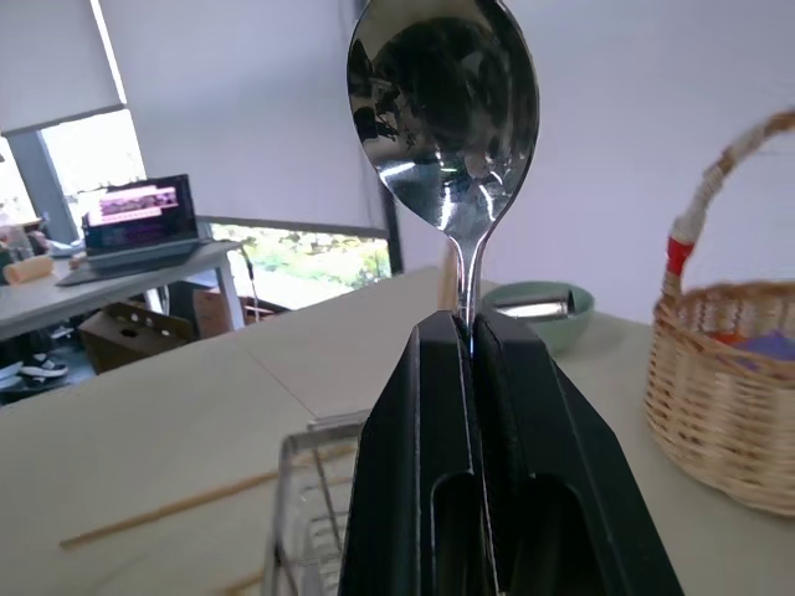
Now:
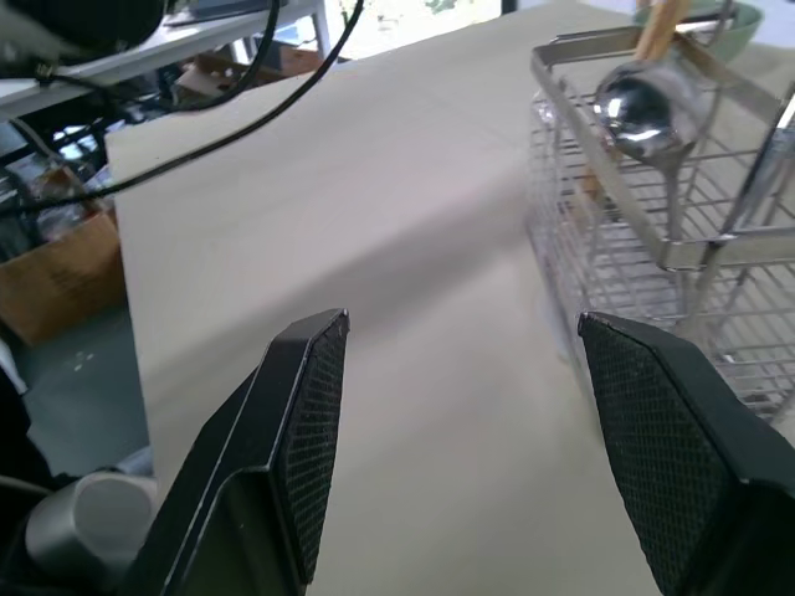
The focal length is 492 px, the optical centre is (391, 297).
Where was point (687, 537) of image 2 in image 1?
on the gripper
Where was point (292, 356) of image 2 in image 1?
on the gripper
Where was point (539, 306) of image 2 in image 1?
out of view
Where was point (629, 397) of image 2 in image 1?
on the gripper
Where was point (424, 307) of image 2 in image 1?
out of view
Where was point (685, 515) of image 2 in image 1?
on the gripper
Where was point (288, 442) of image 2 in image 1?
on the gripper
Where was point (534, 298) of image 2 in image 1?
out of view
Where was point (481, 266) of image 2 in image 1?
out of view
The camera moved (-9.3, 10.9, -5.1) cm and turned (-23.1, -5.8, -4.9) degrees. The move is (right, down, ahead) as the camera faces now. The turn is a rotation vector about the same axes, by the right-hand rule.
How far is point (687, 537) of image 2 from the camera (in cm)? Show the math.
In image 1: it moves with the camera, so can't triangulate
Estimated depth ≈ 6.3 cm
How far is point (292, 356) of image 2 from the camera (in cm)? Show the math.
In image 1: it moves with the camera, so can't triangulate
Estimated depth ≈ 7.3 cm
